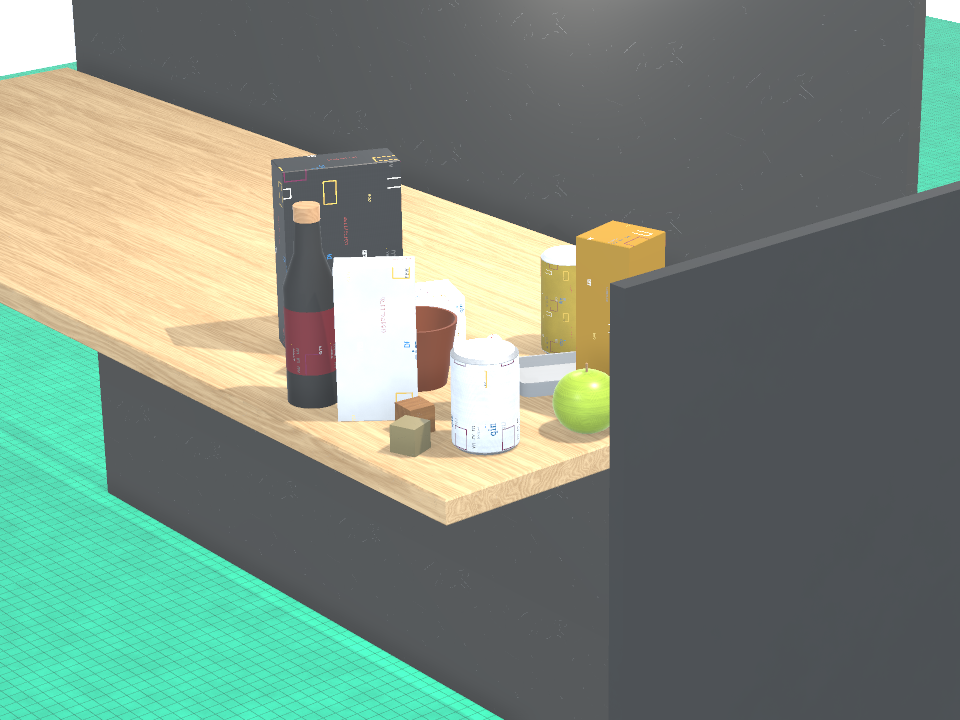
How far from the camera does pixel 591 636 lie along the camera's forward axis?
3621 mm

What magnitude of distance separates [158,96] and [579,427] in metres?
1.65

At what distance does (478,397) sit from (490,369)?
34 millimetres

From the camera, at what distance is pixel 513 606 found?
12.310 ft

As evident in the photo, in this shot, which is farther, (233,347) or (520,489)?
(233,347)

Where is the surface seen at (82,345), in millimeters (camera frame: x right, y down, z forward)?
(-845, -31, 5397)

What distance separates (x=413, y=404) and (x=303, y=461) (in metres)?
1.35

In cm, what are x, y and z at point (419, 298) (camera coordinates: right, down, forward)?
(-7.1, -7.2, 296.4)

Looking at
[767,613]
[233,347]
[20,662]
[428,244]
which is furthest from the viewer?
[20,662]

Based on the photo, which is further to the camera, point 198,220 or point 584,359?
point 198,220

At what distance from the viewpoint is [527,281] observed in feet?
10.71

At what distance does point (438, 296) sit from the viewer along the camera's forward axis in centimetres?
297.0

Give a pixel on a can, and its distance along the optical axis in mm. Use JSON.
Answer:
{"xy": [485, 396], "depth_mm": 2702}

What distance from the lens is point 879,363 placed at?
2563 mm

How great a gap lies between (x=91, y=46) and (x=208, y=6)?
393mm

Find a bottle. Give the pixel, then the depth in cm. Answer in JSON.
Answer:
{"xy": [309, 315], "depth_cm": 282.4}

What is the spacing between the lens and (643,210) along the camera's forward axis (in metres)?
3.31

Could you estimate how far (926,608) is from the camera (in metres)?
2.73

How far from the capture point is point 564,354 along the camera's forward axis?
9.752 ft
